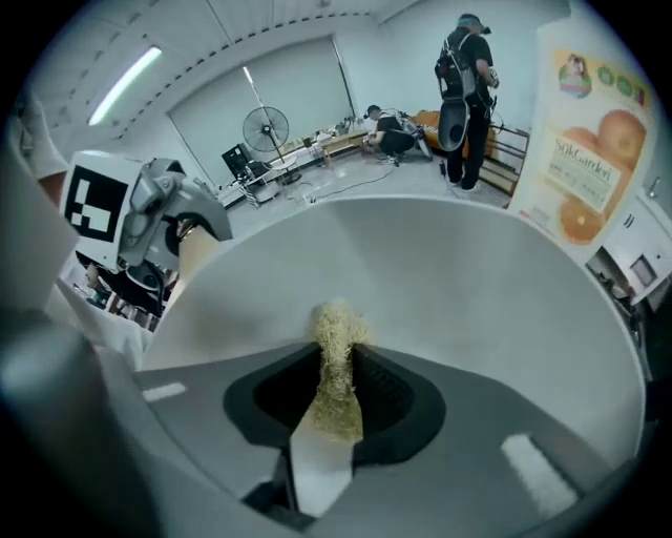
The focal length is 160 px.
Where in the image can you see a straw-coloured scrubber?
(337, 347)

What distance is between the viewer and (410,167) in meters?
1.908

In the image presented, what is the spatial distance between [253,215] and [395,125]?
2.609 meters

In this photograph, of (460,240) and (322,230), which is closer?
(460,240)

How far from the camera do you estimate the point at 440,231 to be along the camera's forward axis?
0.084 meters

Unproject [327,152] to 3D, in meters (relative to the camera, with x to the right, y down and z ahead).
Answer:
(-0.229, -2.149, 2.611)

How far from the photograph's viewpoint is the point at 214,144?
2066mm

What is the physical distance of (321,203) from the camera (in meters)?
0.108

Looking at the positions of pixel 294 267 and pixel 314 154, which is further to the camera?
pixel 314 154

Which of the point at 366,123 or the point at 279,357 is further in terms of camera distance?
the point at 366,123

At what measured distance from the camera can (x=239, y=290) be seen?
0.117m

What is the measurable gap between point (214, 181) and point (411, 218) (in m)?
3.874

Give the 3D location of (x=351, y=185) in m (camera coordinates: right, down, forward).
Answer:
(0.165, -1.100, 2.007)

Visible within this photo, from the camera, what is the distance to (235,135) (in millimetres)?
2121

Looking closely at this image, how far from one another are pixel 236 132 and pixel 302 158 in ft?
4.627

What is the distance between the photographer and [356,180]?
2069mm

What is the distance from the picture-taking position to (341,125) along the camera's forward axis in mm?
2664

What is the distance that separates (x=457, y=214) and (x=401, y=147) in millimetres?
2818
